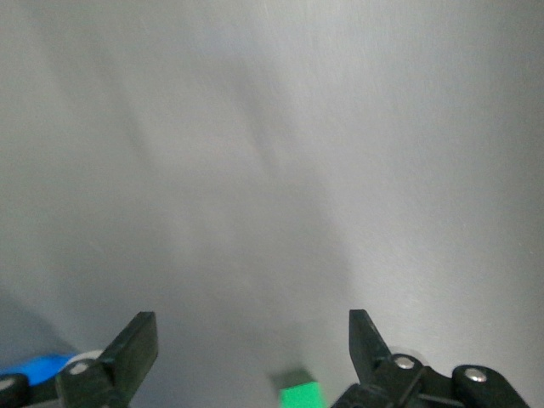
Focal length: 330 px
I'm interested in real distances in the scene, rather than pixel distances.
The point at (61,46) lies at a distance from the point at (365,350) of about 29 cm.
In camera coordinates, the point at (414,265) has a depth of 26 cm.
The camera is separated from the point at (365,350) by 12 cm.
